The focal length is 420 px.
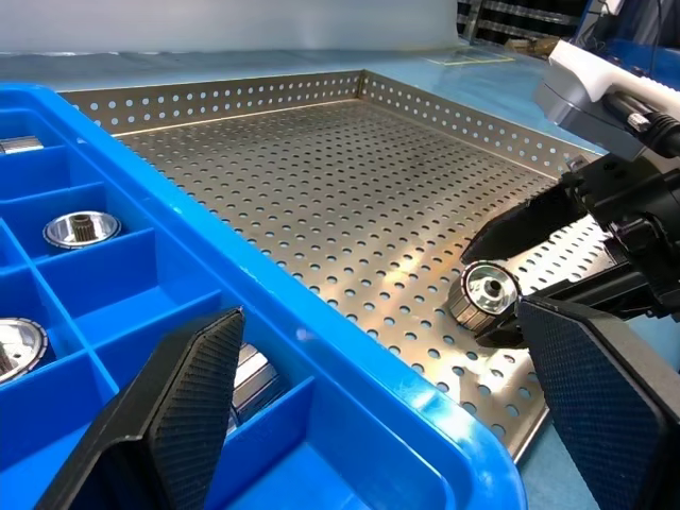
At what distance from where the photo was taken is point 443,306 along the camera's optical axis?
25.8cm

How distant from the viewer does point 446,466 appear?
0.364 feet

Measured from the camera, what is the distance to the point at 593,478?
2.92 inches

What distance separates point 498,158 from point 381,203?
0.210 metres

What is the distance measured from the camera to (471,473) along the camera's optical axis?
0.104 meters

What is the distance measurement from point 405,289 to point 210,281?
13.3 centimetres

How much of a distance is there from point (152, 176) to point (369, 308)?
137 mm

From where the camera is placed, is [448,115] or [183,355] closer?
[183,355]

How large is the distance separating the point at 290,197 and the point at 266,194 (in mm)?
19

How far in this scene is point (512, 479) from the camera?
0.103 metres

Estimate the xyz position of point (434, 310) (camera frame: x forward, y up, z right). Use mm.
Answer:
(253, -32, 56)

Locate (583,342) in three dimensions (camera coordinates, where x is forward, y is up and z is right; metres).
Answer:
(0.077, -0.016, 0.045)

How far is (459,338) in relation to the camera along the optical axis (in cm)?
23.8

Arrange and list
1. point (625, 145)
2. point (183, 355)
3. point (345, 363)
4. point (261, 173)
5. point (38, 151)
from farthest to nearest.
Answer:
point (261, 173)
point (38, 151)
point (625, 145)
point (345, 363)
point (183, 355)

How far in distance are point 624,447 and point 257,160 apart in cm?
35.8

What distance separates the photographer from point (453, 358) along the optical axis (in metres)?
0.225

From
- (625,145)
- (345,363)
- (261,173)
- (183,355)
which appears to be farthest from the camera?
(261,173)

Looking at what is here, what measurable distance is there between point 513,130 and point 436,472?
0.451 metres

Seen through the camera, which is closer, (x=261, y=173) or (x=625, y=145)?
(x=625, y=145)

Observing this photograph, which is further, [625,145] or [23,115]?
[23,115]

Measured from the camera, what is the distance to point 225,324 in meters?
0.094

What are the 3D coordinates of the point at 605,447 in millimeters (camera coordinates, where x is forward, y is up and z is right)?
(71, -33, 45)

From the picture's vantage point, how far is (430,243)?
0.319 meters
